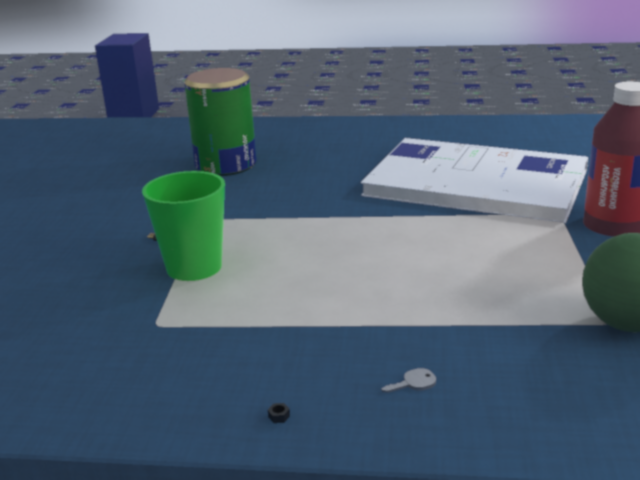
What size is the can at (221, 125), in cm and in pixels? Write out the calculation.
Real size ~ 12.5 cm
Endpoints: (215, 68), (228, 175)
Size in pixels = sqrt((228 - 215)**2 + (175 - 68)**2) = 108 px
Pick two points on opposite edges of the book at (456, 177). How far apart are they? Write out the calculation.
Real size ~ 21.7 cm
Endpoints: (374, 169), (578, 190)
Size in pixels = sqrt((578 - 374)**2 + (190 - 169)**2) = 205 px
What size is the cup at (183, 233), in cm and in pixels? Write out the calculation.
Real size ~ 9.9 cm
Endpoints: (183, 172), (183, 280)
Size in pixels = 280 - 172 = 108 px
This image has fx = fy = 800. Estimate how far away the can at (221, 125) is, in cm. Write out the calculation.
Depth = focal length * real size / size in pixels = 800 * 12.5 / 108 = 92.6 cm
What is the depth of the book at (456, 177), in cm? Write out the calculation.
Depth = focal length * real size / size in pixels = 800 * 21.7 / 205 = 84.7 cm
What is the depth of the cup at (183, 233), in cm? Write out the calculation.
Depth = focal length * real size / size in pixels = 800 * 9.9 / 108 = 73.3 cm
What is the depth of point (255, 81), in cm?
449.4
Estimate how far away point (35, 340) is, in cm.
63.4
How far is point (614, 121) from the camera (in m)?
0.71
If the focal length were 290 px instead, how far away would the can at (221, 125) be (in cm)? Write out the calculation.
Depth = focal length * real size / size in pixels = 290 * 12.5 / 108 = 33.6 cm
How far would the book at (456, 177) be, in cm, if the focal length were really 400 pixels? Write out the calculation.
Depth = focal length * real size / size in pixels = 400 * 21.7 / 205 = 42.3 cm
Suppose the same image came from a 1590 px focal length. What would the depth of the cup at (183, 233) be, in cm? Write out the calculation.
Depth = focal length * real size / size in pixels = 1590 * 9.9 / 108 = 145.8 cm
